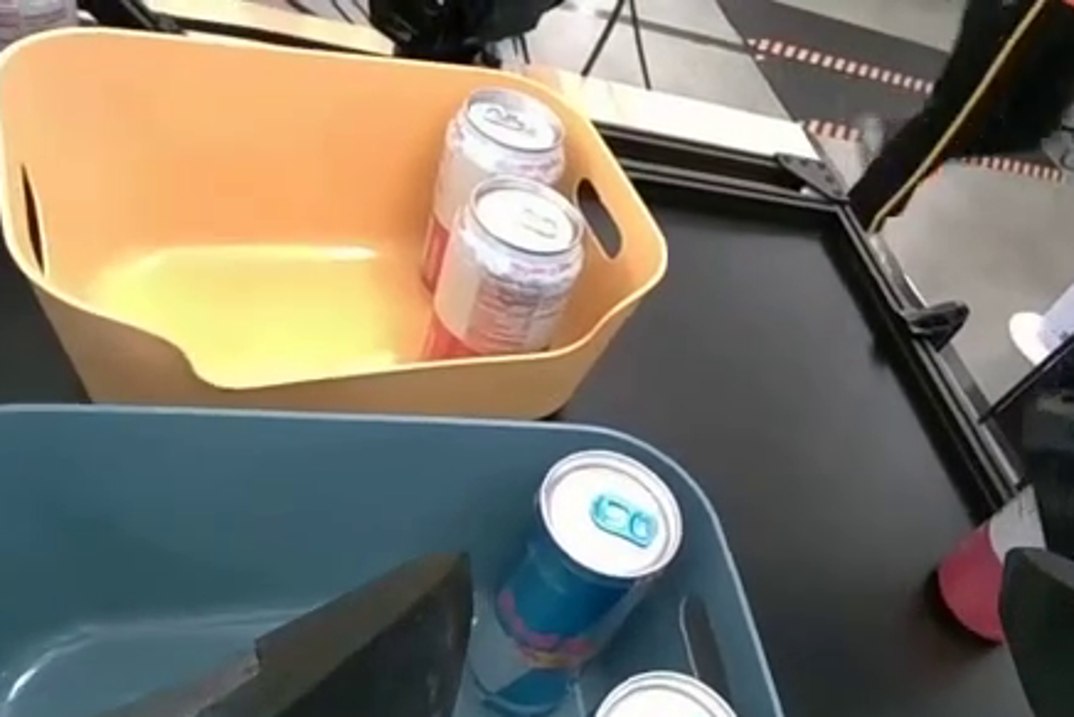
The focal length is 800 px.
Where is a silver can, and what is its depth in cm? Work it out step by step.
Location: (513, 250)
Opposite edges: (443, 259), (568, 295)
Span in pixels = √((568 − 443)² + (295 − 259)²) = 130 px
Actual span ≈ 6.2 cm
Distance from the camera = focal length × actual span ÷ span in pixels = 800 × 6.2 ÷ 130 = 38.2 cm
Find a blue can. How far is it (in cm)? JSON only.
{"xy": [607, 528], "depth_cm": 27.8}
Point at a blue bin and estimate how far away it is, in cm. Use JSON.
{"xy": [97, 540], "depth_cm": 28.5}
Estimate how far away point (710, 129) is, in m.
0.76
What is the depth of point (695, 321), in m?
0.59
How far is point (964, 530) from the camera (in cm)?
56.3
